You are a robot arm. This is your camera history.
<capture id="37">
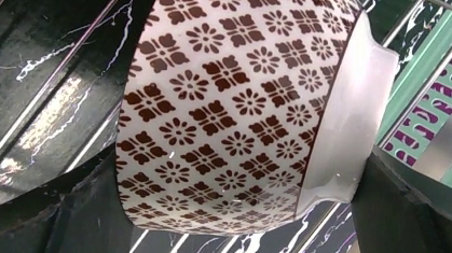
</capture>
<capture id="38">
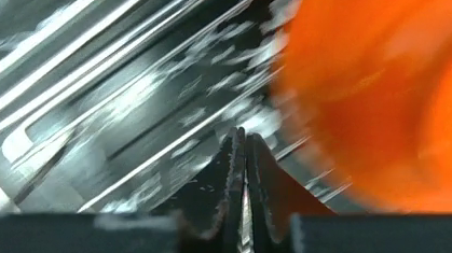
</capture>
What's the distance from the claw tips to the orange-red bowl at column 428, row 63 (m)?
0.068
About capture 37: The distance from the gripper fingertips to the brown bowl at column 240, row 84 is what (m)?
0.052
